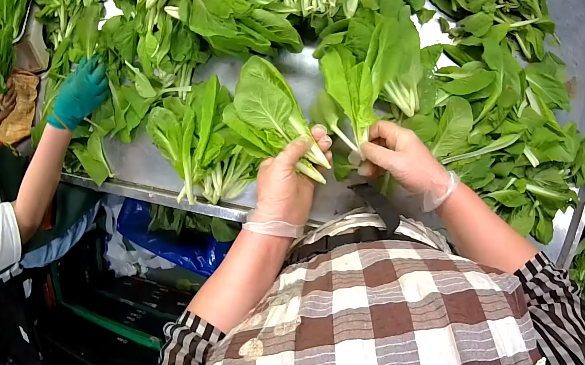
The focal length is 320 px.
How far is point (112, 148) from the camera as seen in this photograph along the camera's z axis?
0.567 m

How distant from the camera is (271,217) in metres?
0.370

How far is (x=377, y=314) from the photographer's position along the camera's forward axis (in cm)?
21.4

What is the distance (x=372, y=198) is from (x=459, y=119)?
0.644 ft

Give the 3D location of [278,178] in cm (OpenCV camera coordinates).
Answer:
(-1.6, -0.5, 36.9)

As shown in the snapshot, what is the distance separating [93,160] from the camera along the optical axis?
0.558 metres

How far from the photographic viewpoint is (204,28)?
39.8 cm

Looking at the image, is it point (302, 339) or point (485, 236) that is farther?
point (485, 236)

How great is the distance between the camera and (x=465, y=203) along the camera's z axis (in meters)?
0.334

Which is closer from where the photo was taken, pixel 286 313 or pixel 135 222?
pixel 286 313

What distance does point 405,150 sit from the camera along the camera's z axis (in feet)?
1.219

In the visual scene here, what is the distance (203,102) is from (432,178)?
0.351 m

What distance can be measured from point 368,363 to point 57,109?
0.590 m

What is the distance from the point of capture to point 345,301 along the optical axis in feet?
0.772

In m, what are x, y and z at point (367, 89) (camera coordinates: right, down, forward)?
(0.093, -0.121, 0.385)

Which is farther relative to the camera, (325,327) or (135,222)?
(135,222)

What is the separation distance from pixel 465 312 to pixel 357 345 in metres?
0.083

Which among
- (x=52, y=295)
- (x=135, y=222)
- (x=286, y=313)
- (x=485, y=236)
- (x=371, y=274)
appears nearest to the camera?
(x=286, y=313)

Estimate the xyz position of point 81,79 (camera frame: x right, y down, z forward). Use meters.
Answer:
(-0.362, -0.185, 0.431)

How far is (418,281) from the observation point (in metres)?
0.228

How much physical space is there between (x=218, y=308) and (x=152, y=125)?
32.9cm

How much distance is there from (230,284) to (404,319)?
8.08 inches

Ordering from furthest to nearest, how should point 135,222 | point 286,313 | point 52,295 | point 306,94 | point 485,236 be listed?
point 52,295
point 135,222
point 306,94
point 485,236
point 286,313
